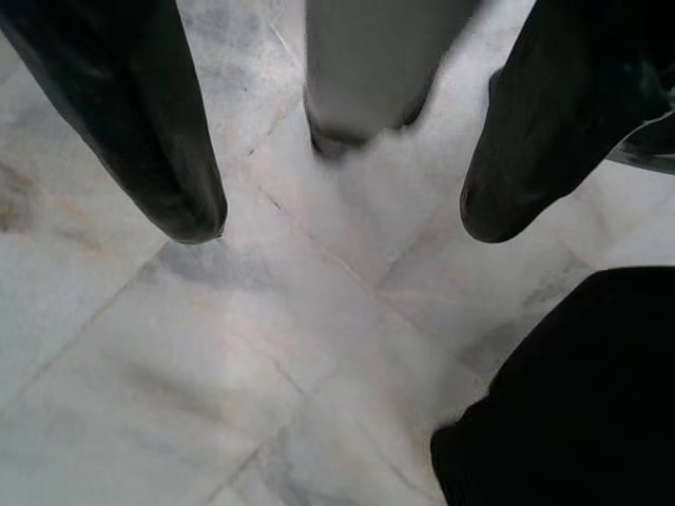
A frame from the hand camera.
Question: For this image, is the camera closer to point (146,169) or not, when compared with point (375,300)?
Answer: yes

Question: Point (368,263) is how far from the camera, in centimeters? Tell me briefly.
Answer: From the viewpoint of this photo, point (368,263) is 62.8 cm away.

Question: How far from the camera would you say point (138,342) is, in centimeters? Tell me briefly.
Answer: In this image, the depth of point (138,342) is roughly 61.9 cm.

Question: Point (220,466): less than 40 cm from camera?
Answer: no

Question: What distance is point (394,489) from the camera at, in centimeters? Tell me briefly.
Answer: Measured from the camera, point (394,489) is 64.6 cm away.

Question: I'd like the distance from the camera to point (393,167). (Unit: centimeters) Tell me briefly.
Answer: Point (393,167) has a depth from the camera of 61.3 cm.

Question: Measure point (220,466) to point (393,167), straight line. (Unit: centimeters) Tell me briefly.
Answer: Point (220,466) and point (393,167) sit about 51.7 cm from each other.

